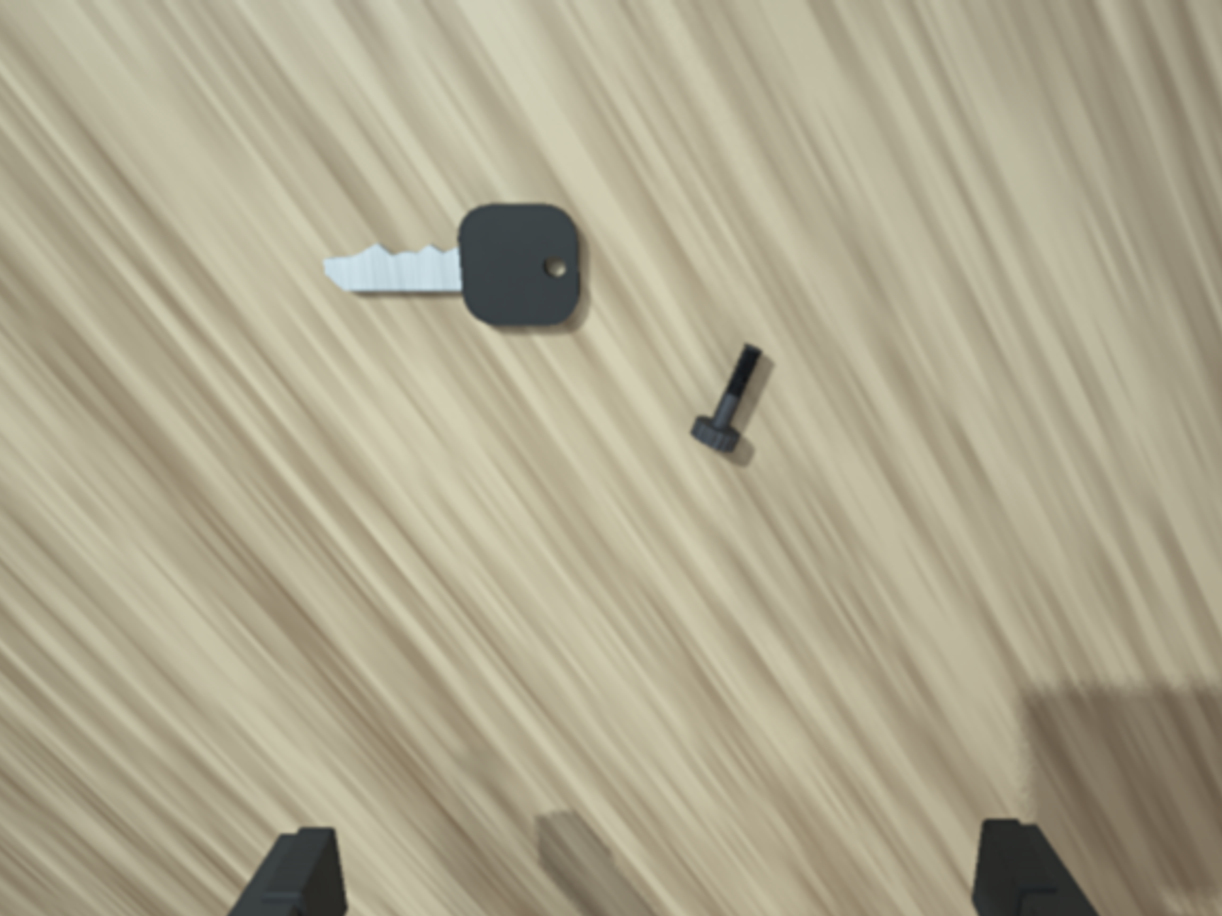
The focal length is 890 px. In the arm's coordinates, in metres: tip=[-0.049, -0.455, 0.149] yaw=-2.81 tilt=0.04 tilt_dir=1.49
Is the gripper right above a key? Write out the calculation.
Key: at (483, 266)
Spot straight below the gripper: (662, 668)
Error right in the picture ≈ -0.033 m
Error up in the picture ≈ 0.090 m
Picture right, in the arm's axes = (cos(yaw), sin(yaw)) = (cos(-2.81), sin(-2.81)) = (-0.946, -0.326)
Picture up, in the arm's axes = (-sin(yaw), cos(yaw)) = (0.326, -0.946)
Move = error right × picture right + error up × picture up = -0.033 × (-0.946, -0.326) + 0.090 × (0.326, -0.946) = (0.061, -0.074) m
Target = tip + move = (-0.049, -0.455) + (0.061, -0.074) = (0.012, -0.529) m
Length of the move = √(0.061² + (-0.074)²) = 0.096 m
Lined up (within 0.02 m)? 0.096 ≥ 0.02, so no
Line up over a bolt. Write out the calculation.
Bolt: at (727, 406)
Spot straight below the gripper: (662, 668)
Error right in the picture ≈ 0.013 m
Error up in the picture ≈ 0.063 m
Picture right, in the arm's axes = (cos(yaw), sin(yaw)) = (cos(-2.81), sin(-2.81)) = (-0.946, -0.326)
Picture up, in the arm's axes = (-sin(yaw), cos(yaw)) = (0.326, -0.946)
Move = error right × picture right + error up × picture up = 0.013 × (-0.946, -0.326) + 0.063 × (0.326, -0.946) = (0.008, -0.064) m
Target = tip + move = (-0.049, -0.455) + (0.008, -0.064) = (-0.041, -0.519) m
Length of the move = √(0.008² + (-0.064)²) = 0.064 m
Already lined up (within 0.02 m)? 0.064 ≥ 0.02, so no
